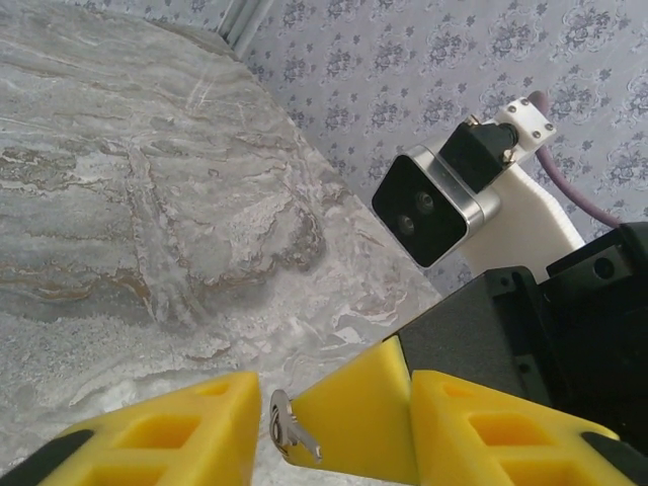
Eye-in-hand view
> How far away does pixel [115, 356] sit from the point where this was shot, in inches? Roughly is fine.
Looks like 11 inches.
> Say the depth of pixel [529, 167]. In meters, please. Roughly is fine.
0.56 meters.
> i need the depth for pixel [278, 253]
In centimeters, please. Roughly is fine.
44 centimeters or so.
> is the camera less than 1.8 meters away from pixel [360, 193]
yes
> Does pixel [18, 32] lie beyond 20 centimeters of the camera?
yes
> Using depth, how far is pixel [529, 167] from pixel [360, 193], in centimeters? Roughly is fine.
~27 centimeters
